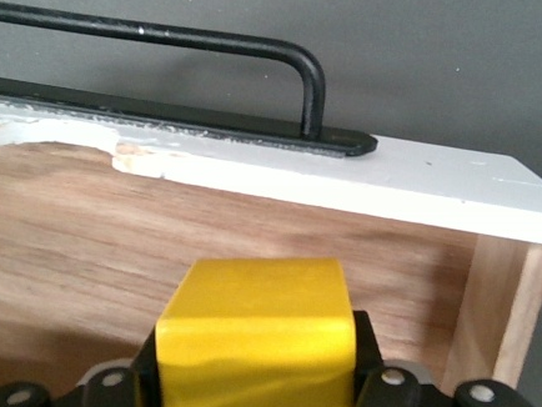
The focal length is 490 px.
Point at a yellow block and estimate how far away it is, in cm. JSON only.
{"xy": [256, 332], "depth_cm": 11.8}
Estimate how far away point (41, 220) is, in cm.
23.0
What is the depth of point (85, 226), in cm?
22.9
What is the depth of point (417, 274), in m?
0.217
